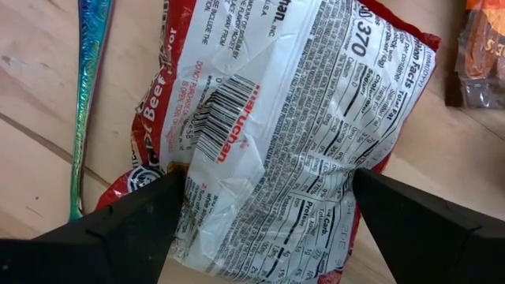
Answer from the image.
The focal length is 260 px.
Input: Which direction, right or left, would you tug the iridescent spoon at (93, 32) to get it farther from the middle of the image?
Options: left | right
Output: left
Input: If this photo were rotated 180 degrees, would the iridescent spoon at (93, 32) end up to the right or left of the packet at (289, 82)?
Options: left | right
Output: right
